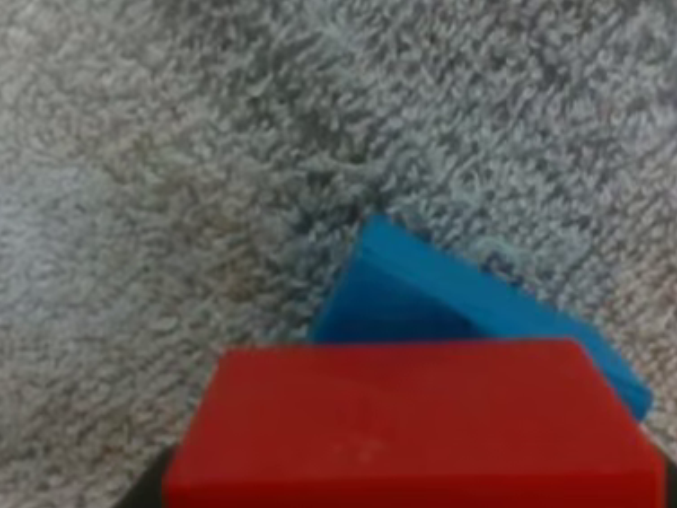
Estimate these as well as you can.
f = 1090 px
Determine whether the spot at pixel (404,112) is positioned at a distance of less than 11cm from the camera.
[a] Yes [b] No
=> b
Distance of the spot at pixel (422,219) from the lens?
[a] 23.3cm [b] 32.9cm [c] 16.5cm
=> c
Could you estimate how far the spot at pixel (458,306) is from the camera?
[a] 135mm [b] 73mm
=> a
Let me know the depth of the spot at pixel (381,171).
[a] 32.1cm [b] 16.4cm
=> b
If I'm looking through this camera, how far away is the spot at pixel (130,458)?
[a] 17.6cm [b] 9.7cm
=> a
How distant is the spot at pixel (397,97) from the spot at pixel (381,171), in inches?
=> 0.4in
